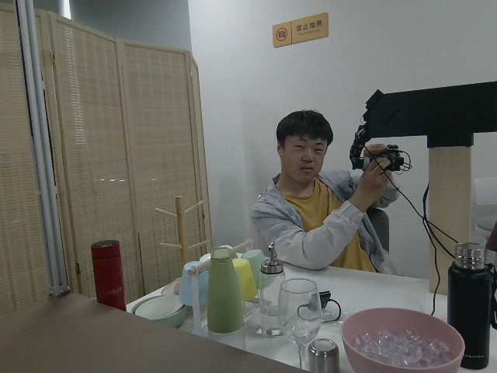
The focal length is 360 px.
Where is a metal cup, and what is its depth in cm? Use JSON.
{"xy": [323, 350], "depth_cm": 66.3}
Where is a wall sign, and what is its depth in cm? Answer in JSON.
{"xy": [311, 27], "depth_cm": 235.9}
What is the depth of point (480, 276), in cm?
63.7
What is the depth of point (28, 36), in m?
0.784
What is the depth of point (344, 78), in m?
2.294
